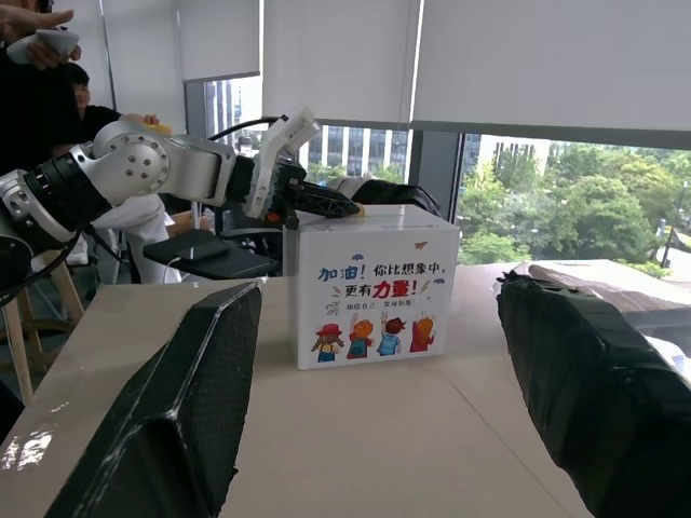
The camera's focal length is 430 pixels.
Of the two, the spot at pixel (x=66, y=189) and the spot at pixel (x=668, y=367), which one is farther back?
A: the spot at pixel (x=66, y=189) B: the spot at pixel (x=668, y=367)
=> A
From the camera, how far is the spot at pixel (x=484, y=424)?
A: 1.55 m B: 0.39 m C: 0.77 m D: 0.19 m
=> B
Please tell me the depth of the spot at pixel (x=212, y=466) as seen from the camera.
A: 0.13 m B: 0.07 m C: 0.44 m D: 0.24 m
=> B
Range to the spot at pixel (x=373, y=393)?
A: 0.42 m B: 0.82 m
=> A
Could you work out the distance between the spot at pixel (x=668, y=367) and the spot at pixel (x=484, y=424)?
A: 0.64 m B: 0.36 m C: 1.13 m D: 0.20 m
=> B
